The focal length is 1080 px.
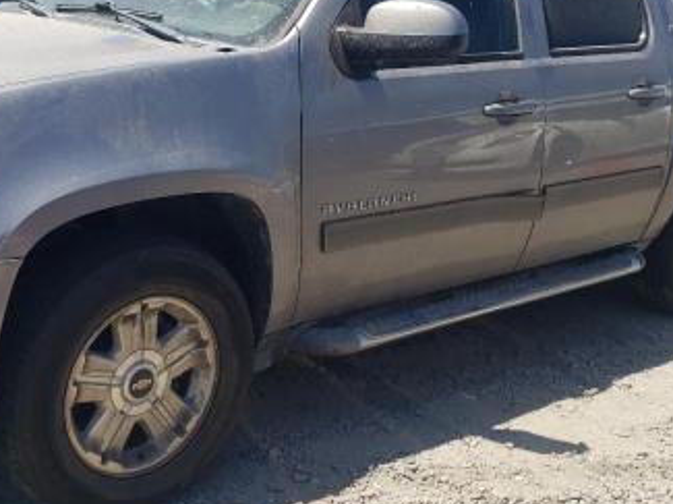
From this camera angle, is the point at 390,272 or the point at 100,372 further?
the point at 390,272

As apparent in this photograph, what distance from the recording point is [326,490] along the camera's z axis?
11.7 ft

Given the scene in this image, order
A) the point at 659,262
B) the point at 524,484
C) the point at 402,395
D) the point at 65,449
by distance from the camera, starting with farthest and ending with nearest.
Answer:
the point at 659,262 → the point at 402,395 → the point at 524,484 → the point at 65,449

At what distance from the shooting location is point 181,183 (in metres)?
3.10

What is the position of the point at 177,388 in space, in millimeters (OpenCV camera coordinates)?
(-493, 420, 3342)

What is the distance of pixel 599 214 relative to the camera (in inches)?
184

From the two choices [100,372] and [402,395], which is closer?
[100,372]

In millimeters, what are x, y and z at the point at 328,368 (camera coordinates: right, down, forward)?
(-37, 483, 4582)

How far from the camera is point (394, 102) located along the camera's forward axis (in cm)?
365

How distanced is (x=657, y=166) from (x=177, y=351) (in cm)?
262

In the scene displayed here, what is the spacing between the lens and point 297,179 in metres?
3.40

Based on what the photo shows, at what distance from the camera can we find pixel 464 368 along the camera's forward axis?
472 centimetres

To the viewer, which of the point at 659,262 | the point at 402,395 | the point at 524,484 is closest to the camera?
the point at 524,484

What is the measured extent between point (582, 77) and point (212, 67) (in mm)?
1801

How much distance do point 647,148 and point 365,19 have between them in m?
1.77

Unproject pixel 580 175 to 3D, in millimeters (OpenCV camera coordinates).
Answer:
(997, -317, 4473)

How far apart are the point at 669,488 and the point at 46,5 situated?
2803 millimetres

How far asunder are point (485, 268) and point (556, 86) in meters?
0.77

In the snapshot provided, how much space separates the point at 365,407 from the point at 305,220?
3.41 ft

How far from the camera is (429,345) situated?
16.2 ft

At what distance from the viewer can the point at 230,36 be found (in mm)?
3470

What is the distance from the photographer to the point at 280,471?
3.65 metres

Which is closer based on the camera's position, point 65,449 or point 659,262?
point 65,449
